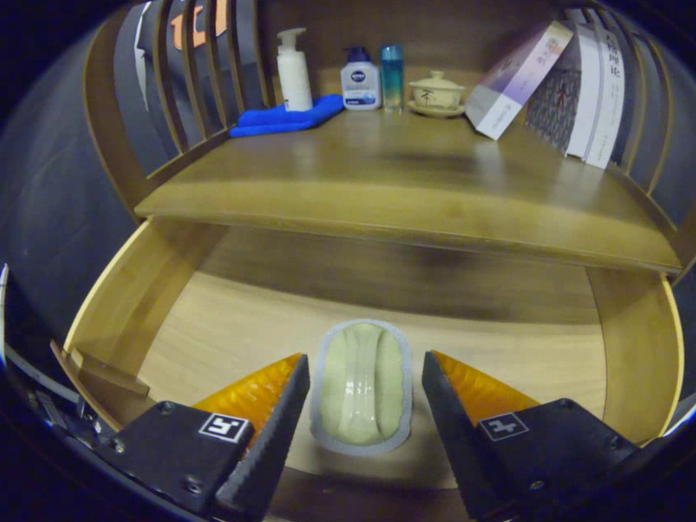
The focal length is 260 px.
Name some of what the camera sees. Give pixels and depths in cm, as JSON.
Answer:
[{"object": "pump bottle", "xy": [293, 70], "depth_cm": 28.4}, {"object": "folded blue cloth", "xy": [284, 118], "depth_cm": 30.0}, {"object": "desk", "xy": [403, 176], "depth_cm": 18.7}, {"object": "pale green sachet", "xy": [362, 385], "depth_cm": 16.5}, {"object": "lidded teacup", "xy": [437, 92], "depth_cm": 27.2}, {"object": "open drawer", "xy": [231, 315], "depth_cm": 25.3}]

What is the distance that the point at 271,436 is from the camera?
0.07 metres

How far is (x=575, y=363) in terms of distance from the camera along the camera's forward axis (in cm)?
15.8

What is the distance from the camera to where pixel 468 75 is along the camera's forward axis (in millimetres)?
281

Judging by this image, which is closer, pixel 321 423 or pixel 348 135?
pixel 321 423

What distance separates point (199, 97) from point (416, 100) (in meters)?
0.31

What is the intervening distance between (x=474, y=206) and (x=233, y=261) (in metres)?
0.27

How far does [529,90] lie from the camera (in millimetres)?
169

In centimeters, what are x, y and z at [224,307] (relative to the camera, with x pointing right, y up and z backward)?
(-13.5, -5.8, -26.1)

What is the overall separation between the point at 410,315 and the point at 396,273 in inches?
2.18

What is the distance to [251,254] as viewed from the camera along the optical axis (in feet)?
1.02

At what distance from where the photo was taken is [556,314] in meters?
0.20

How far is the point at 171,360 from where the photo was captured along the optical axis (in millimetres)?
216

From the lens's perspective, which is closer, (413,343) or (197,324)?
(413,343)

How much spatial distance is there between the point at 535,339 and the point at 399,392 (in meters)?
0.14

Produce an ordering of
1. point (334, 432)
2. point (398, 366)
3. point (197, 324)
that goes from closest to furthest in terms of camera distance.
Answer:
point (334, 432) < point (398, 366) < point (197, 324)

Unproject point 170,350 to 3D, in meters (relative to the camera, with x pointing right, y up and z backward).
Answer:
(-0.199, -0.113, -0.224)

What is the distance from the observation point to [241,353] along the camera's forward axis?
222mm
